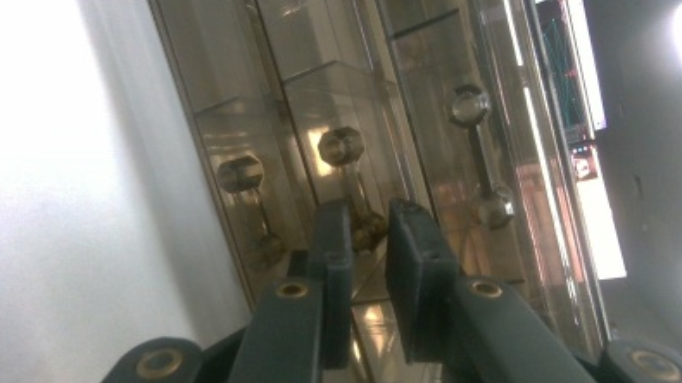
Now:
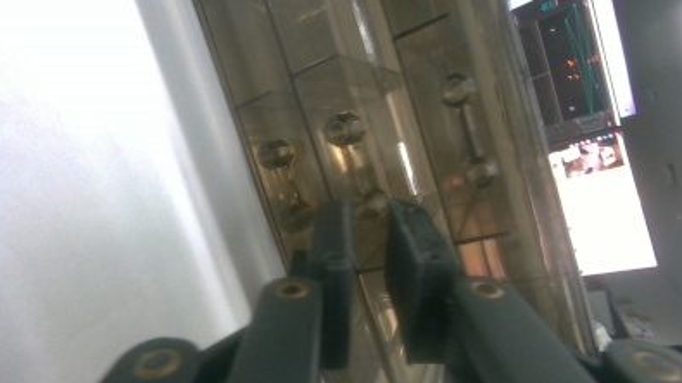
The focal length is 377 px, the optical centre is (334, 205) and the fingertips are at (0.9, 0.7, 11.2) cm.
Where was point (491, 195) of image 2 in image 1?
[505, 238]
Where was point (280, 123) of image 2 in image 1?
[248, 136]
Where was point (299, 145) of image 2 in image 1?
[270, 163]
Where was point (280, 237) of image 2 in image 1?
[245, 271]
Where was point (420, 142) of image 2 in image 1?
[417, 165]
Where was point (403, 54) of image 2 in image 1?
[398, 59]
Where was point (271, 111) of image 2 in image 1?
[237, 121]
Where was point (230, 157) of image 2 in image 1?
[187, 176]
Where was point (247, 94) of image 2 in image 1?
[208, 99]
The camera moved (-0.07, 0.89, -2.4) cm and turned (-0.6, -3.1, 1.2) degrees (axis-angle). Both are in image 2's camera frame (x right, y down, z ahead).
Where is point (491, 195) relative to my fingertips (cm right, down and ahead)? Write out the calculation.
In image 1: (505, 238)
Lens distortion: small
Corrected for the turn = (505, 238) rotated by (0.6, 3.1, -1.2) degrees = (531, 231)
Disparity in x = 531 - 491 = 40 px
Pixels from centre = 531 - 334 = 197 px
Depth = (focal length * move right - pixels from centre * move ahead) / disparity = (377 * (-0.07) - 197 * (-2.4)) / 40 = (-26.39 - (-472.8)) / 40 = 446.41 / 40 = 11.2 cm
Right of the camera = (x - centre x) * depth / focal length = (491 - 334) * 11.2 / 377 = 4.7 cm
Down from the camera = (y - centre y) * depth / focal length = (195 - 205) * 11.2 / 377 = -0.3 cm
From the fingertips = (right, down, depth) - fingertips = (4.7, -0.3, 11.2) - (0.9, 0.7, 11.2) = (3.8, -1.0, 0.0) cm
Would closing now pinch that exact spot? maybe
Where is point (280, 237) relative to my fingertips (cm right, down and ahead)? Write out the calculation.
In image 1: (245, 271)
Lens distortion: small
Corrected for the turn = (245, 271) rotated by (0.6, 3.1, -1.2) degrees = (268, 268)
Disparity in y = 268 - 237 = 31 px
Pixels from centre = 268 - 205 = 63 px
Depth = (focal length * move down - pixels from centre * move ahead) / disparity = (377 * 0.89 - 63 * (-2.4)) / 31 = (335.53 - (-151.2)) / 31 = 486.73 / 31 = 15.7 cm
Right of the camera = (x - centre x) * depth / focal length = (280 - 334) * 15.7 / 377 = -2.2 cm
Down from the camera = (y - centre y) * depth / focal length = (237 - 205) * 15.7 / 377 = 1.3 cm
From the fingertips = (right, down, depth) - fingertips = (-2.2, 1.3, 15.7) - (0.9, 0.7, 11.2) = (-3.1, 0.6, 4.5) cm
Would closing now pinch that exact spot? no
